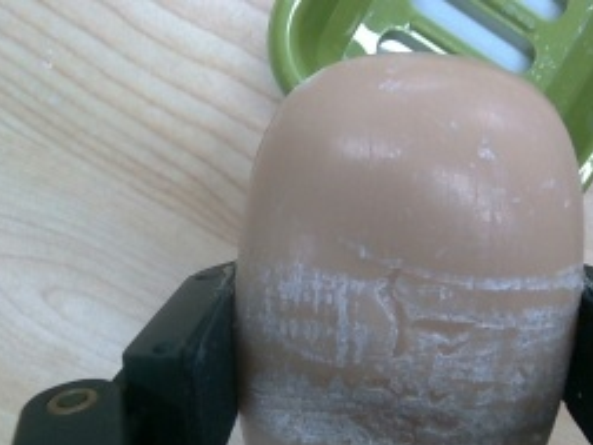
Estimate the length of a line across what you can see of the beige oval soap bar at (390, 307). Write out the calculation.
Physical span: about 5.5 cm
Opposite edges: (236, 307), (577, 307)
Apparent span = 577 - 236 = 341 px
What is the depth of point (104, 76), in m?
0.154
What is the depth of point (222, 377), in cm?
7.9
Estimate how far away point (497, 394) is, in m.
0.076
